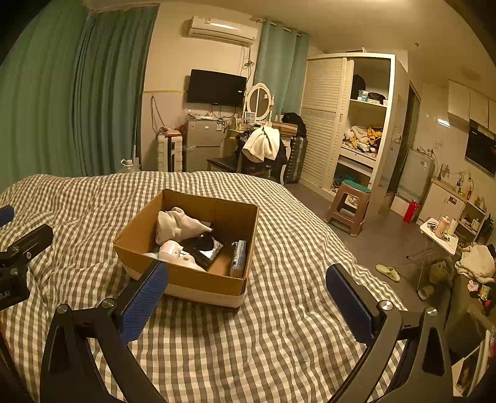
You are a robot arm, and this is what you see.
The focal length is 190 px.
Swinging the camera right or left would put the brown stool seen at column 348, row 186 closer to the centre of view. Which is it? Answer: right
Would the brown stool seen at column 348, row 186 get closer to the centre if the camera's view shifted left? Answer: no
